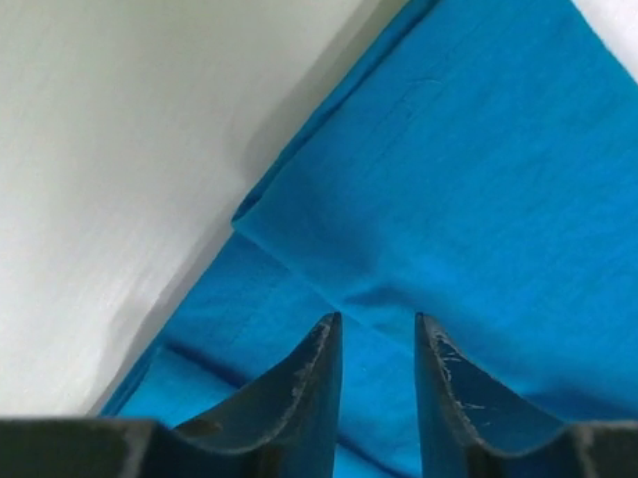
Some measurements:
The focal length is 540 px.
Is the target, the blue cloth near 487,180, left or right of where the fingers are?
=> right
